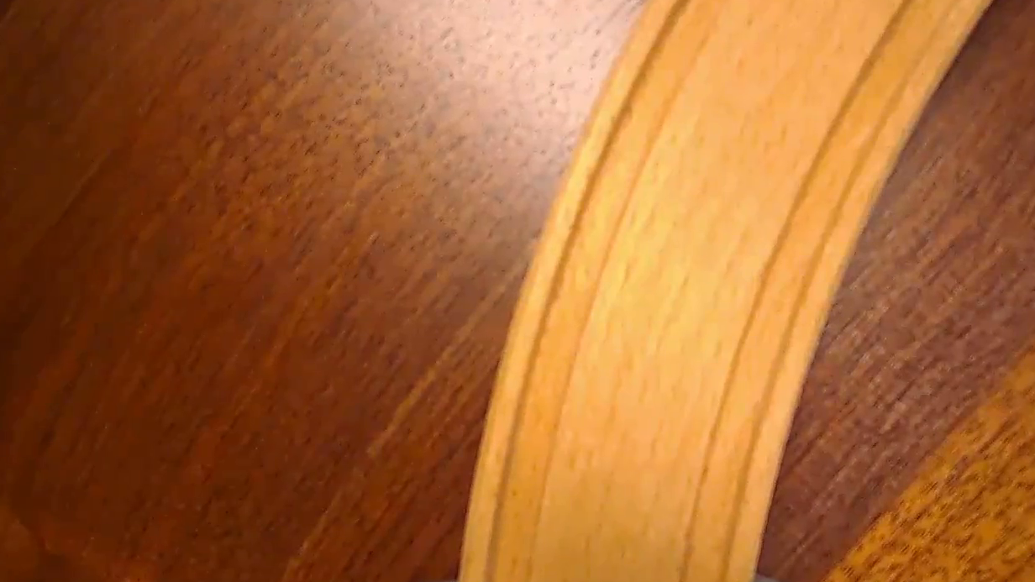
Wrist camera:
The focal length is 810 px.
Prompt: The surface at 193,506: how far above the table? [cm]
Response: Its height is 0.0 centimetres.

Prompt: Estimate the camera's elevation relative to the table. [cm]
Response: It's 12.2 centimetres up.

